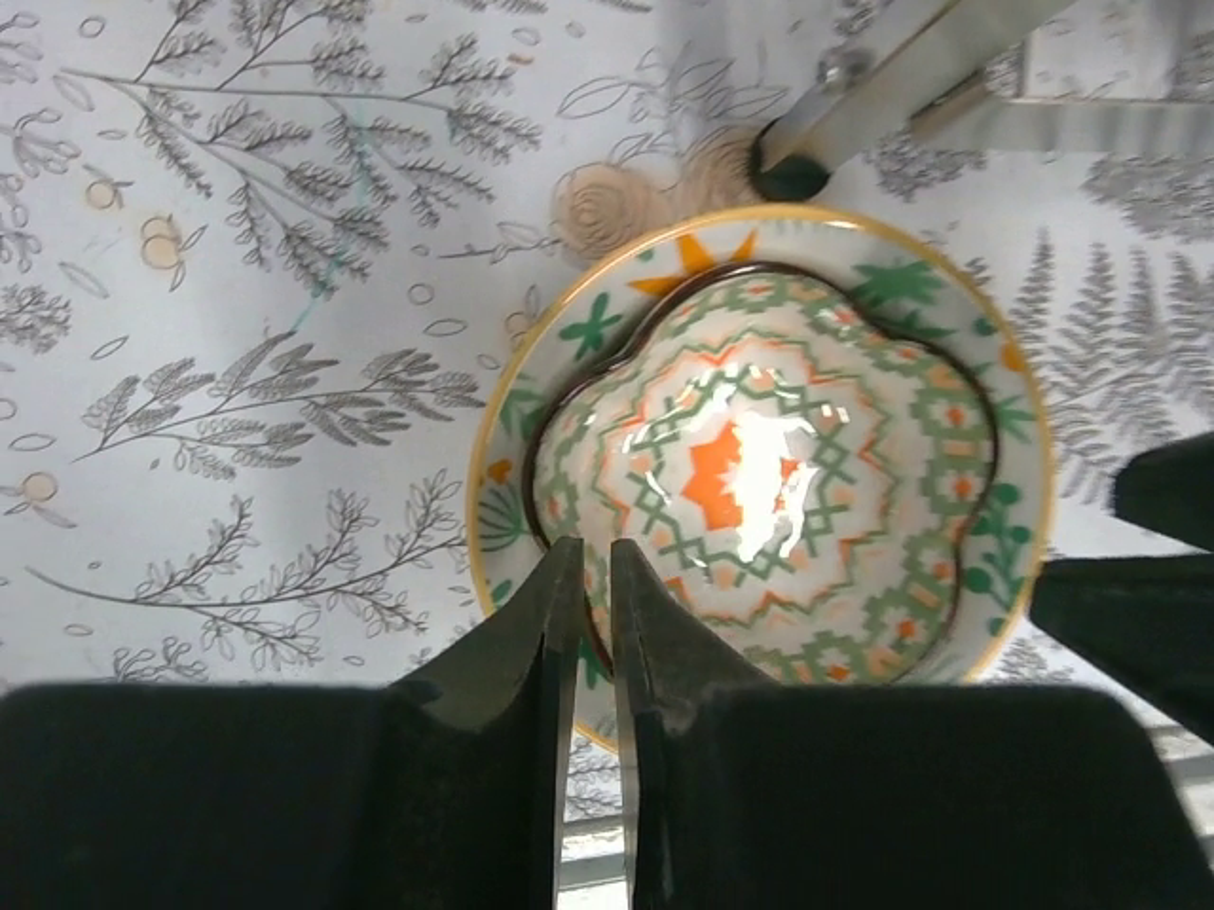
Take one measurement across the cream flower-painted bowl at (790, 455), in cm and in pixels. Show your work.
True span ≈ 10.0 cm
Edge pixels: (539, 429), (978, 508)
Apparent span = √((978 - 539)² + (508 - 429)²) = 446 px
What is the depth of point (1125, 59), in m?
0.213
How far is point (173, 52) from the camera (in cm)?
19.2
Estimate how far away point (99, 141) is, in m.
0.193
